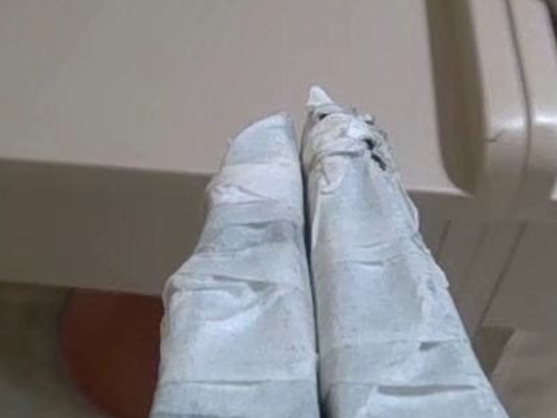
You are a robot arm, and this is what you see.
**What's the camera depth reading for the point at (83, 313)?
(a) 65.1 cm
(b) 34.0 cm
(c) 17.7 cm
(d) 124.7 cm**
(a) 65.1 cm

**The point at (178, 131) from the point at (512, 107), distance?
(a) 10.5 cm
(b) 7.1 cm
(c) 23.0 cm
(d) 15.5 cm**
(a) 10.5 cm

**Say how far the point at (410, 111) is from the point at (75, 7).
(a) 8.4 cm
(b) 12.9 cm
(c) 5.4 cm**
(b) 12.9 cm

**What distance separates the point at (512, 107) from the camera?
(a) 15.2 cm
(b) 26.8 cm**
(b) 26.8 cm

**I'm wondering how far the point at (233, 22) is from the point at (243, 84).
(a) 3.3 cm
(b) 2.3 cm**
(a) 3.3 cm

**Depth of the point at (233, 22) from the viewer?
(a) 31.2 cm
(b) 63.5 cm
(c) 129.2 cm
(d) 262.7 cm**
(a) 31.2 cm

